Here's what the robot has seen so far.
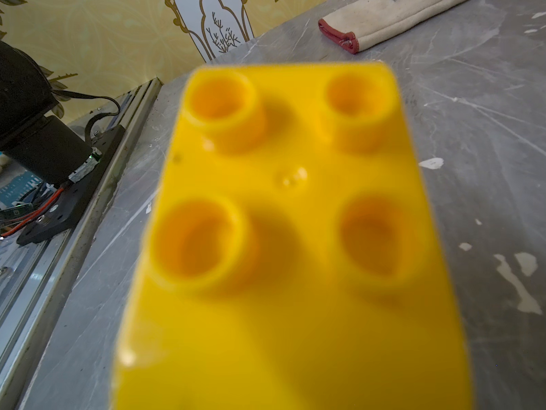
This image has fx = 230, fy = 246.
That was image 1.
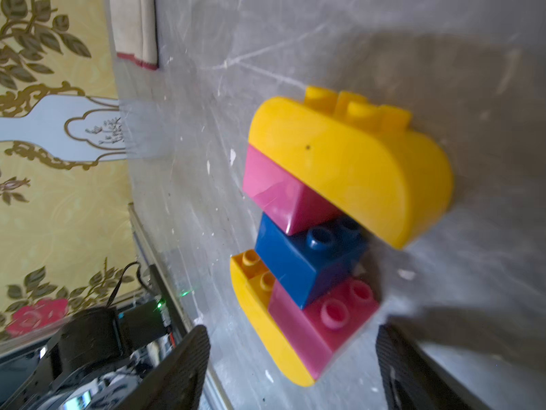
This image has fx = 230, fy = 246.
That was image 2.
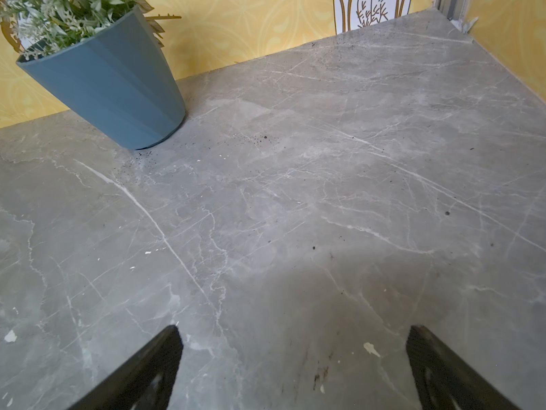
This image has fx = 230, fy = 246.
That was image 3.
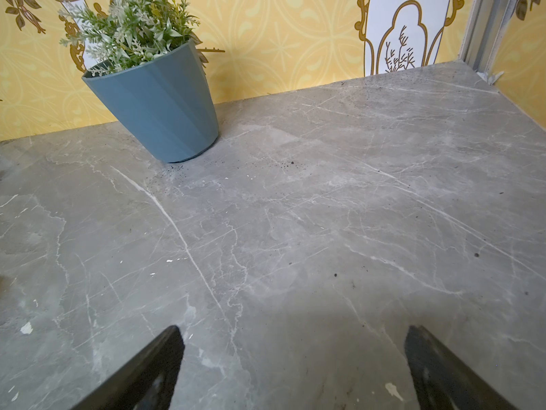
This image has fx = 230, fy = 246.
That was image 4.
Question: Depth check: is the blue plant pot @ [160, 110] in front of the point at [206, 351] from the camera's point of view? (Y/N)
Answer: N.

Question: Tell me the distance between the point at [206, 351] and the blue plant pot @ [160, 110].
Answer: 0.261 metres.

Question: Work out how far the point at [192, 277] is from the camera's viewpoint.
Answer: 0.224 metres.

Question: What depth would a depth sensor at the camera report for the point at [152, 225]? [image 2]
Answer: 0.399 metres.

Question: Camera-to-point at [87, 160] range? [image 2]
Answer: 0.517 metres.

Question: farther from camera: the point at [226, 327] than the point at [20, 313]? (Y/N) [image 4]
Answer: N.

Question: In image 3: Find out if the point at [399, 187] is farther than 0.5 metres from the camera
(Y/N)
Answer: N.

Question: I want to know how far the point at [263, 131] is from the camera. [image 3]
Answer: 0.300 metres.

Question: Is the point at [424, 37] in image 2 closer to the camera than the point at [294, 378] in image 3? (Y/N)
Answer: Y.

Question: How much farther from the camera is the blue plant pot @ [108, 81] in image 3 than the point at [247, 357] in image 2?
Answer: 0.071 metres.

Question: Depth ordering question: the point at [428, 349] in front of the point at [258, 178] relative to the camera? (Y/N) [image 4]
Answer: Y.

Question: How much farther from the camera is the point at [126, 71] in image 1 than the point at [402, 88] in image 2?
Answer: 0.454 metres.

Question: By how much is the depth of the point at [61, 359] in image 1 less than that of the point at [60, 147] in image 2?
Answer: 0.329 metres.

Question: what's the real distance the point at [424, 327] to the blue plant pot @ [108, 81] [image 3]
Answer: 0.344 metres.

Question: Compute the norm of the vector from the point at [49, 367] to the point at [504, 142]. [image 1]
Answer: 0.305 metres.

